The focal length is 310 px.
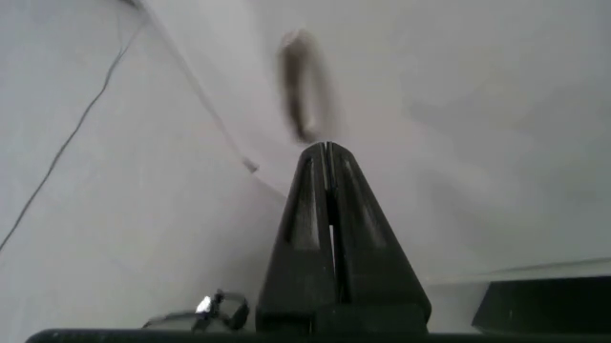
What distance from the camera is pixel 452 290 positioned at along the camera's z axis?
750 mm

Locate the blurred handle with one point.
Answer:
(296,86)

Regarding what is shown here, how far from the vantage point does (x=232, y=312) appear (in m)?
0.762
